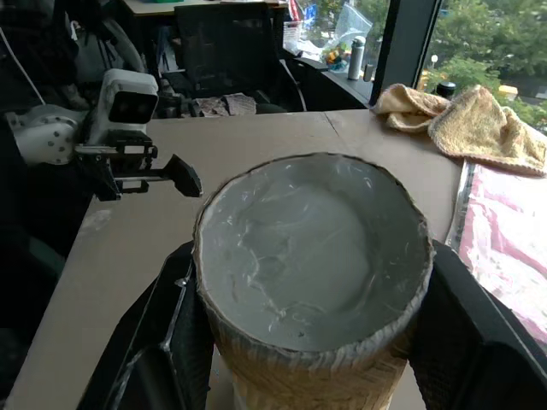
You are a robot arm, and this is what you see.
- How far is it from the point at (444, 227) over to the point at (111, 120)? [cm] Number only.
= 39.0
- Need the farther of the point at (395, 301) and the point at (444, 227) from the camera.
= point at (444, 227)
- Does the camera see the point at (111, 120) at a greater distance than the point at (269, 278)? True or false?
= True
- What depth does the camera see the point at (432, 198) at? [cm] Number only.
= 45.6
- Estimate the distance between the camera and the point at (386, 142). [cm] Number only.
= 57.4
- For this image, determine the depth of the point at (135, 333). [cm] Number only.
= 6.0
